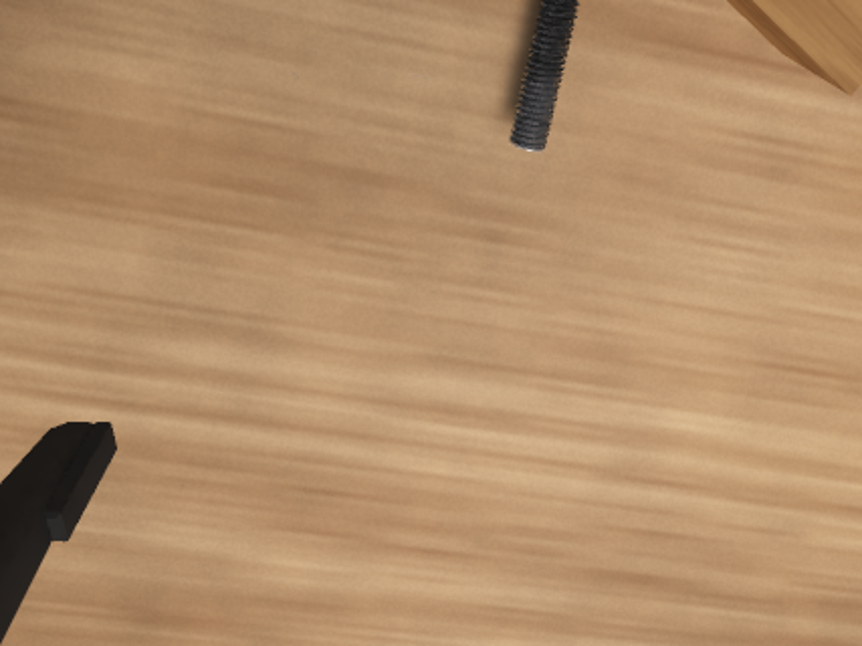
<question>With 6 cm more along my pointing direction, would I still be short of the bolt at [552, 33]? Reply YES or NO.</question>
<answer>YES</answer>
